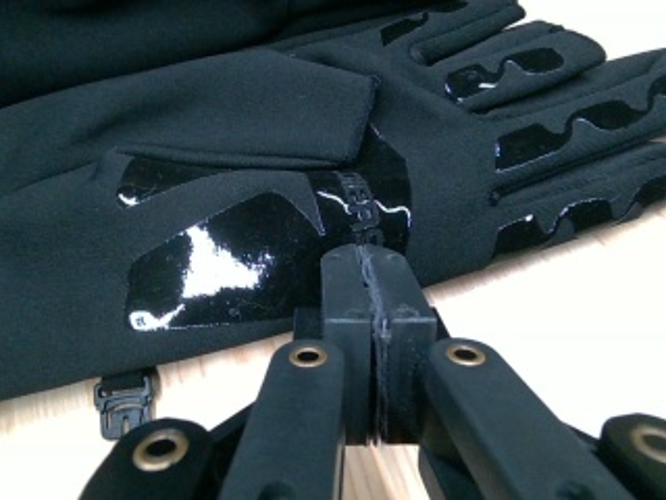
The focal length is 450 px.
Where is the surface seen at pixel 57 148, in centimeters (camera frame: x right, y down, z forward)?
(-8.3, -3.0, 13.3)

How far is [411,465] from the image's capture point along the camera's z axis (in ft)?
0.333

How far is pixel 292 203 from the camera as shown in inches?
4.65

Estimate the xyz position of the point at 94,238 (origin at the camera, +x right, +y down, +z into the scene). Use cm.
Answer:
(-6.1, -0.3, 11.4)

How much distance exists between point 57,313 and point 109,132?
59 millimetres

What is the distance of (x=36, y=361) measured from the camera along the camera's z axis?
10.4cm

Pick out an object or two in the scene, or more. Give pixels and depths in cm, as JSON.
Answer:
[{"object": "glove", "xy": [194, 209], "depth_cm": 11.7}]

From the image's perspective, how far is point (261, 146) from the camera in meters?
0.133

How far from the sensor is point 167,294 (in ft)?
0.359

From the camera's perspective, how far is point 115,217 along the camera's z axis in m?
0.116

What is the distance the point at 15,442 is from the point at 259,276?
0.077 m

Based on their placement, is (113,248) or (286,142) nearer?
(113,248)

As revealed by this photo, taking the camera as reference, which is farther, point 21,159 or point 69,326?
point 21,159

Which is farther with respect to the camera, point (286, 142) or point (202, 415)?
point (286, 142)

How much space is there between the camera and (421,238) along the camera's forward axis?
0.120 meters

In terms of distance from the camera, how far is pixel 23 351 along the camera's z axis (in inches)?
4.09

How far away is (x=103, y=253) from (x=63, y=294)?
13 millimetres
